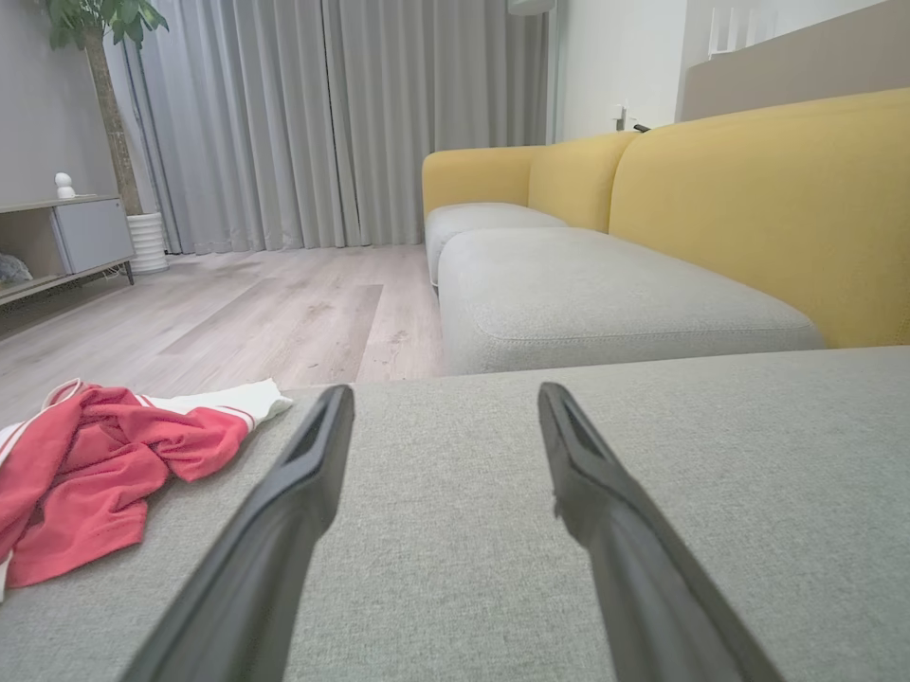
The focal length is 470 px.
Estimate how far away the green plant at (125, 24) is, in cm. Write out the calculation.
Actual size: about 62.0 cm
Edges: (51, 24), (168, 24)
Size in pixels = 168 - 51 = 117 px
Depth = focal length * actual size / size in pixels = 470 * 62.0 / 117 = 249.1 cm
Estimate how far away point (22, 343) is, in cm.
176.8
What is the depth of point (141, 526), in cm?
26.3
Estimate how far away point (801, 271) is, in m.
0.79
